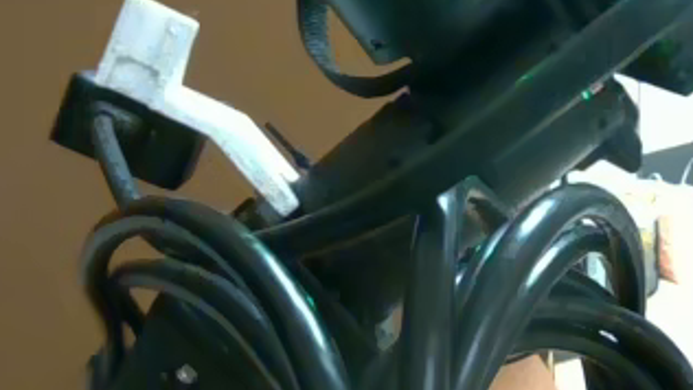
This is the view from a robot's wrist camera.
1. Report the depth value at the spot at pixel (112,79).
~22.0 cm
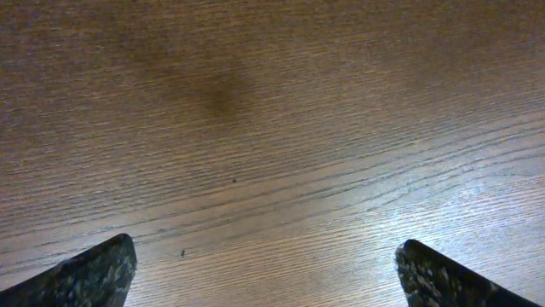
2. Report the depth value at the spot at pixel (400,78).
~14.9 cm
